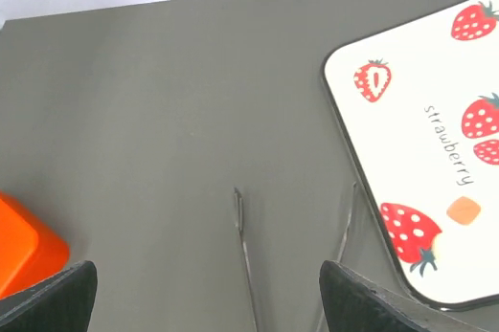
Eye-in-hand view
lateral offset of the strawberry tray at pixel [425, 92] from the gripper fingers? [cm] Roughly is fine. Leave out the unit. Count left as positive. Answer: -26
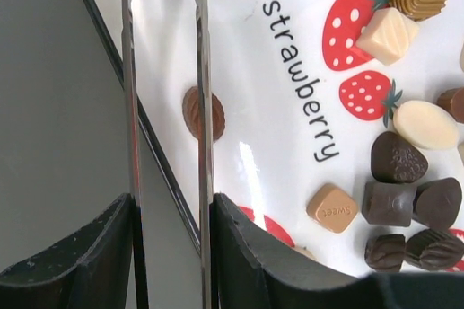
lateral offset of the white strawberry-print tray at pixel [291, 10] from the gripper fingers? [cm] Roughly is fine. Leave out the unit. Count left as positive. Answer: -7
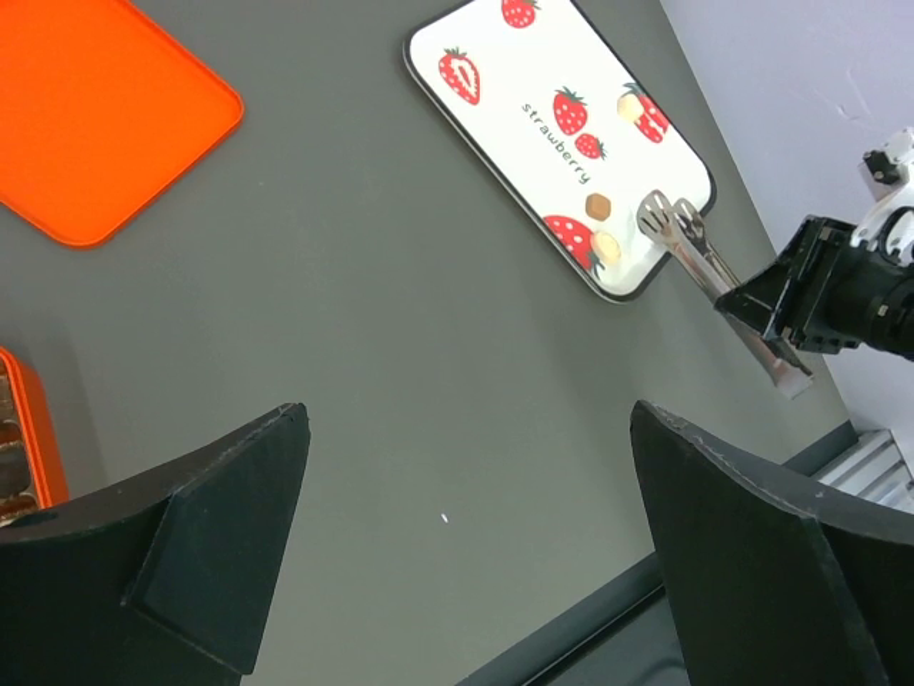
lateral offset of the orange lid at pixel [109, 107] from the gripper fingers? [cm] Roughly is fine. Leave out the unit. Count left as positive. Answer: 28
